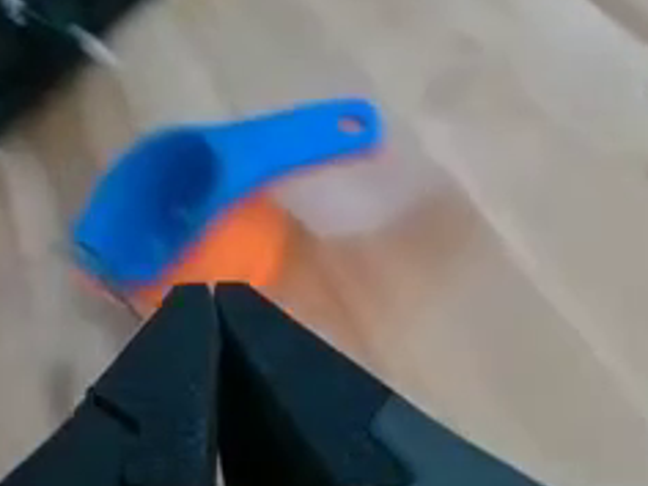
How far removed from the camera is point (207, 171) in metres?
0.375

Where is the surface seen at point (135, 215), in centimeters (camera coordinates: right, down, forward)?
(-8.3, -1.2, 38.8)

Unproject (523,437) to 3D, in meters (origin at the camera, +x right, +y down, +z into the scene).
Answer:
(0.063, 0.063, 0.319)

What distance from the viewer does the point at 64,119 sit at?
22.19 inches

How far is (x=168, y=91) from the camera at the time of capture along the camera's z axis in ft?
1.701

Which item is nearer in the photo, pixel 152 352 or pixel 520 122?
pixel 152 352

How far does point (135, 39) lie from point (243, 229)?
0.831ft

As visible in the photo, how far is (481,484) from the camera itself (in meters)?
0.066

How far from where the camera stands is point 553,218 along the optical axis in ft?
1.158

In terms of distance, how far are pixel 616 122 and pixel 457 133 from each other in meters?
0.063

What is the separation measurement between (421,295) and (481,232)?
0.034m

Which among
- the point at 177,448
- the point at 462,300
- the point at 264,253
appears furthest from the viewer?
the point at 264,253

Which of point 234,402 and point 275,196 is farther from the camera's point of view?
point 275,196

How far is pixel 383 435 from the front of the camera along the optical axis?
0.072 metres

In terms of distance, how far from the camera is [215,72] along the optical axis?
50.5cm

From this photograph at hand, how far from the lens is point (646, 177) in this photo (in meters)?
0.343

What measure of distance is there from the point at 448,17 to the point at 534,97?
70mm
